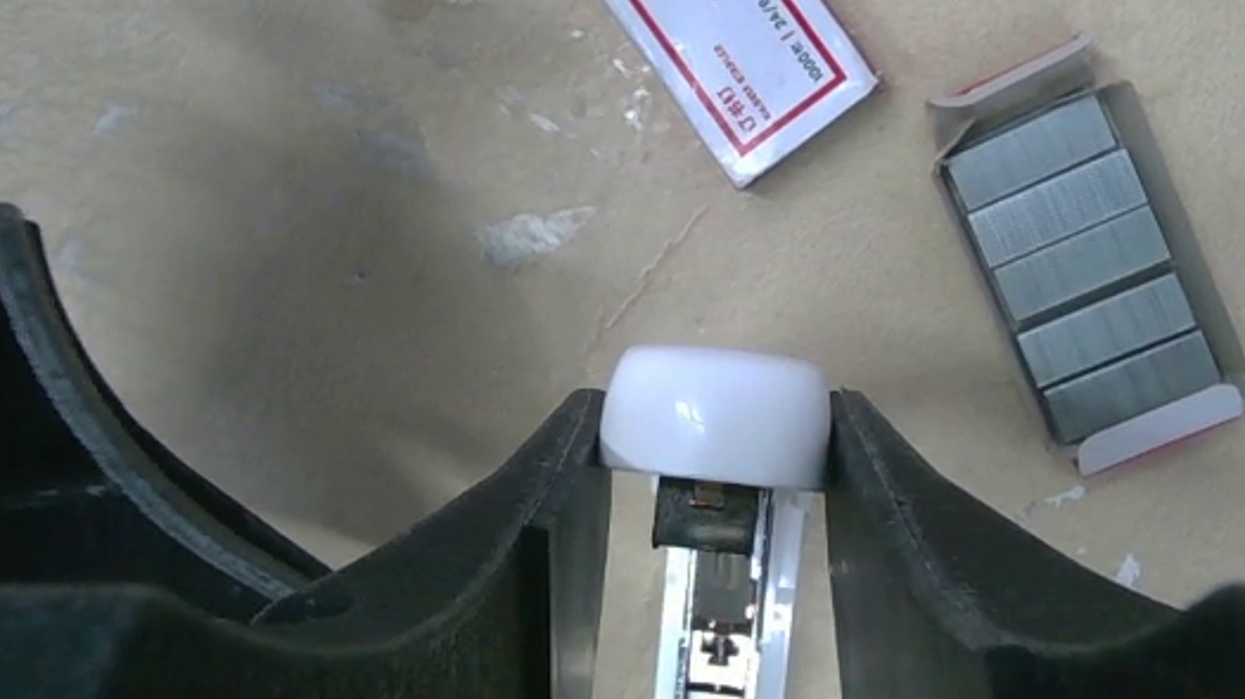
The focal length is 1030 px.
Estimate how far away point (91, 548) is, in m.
0.142
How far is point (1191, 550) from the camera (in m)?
0.225
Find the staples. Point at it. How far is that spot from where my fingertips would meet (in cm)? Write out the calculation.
Where the fingertips would meet: pixel (717, 411), depth ≈ 15.0 cm
Staples: pixel (1089, 271), depth ≈ 21.5 cm
Forward = object depth - fingertip depth = 21.5 - 15.0 = 6.5 cm
Right of the fingertips ≈ 7.7 cm
Down from the fingertips ≈ -2.3 cm
Total distance = sqrt(forward^2 + right^2 + down^2) = sqrt(6.5^2 + 7.7^2 + (-2.3)^2) = 10.3 cm
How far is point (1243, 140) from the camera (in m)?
0.214
